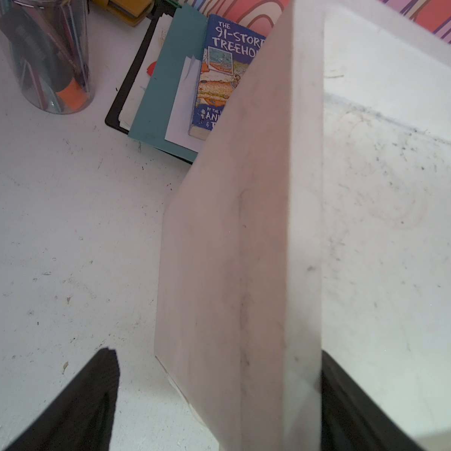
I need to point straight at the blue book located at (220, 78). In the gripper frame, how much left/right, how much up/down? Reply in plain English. To center the blue book located at (220, 78) on the tool axis, the gripper moves 0.2 centimetres to the right and 9.6 centimetres up.
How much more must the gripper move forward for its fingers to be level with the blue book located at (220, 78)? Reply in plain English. The forward distance from the fingertips along the gripper's pointing direction to the blue book located at (220, 78) is 34.9 centimetres.
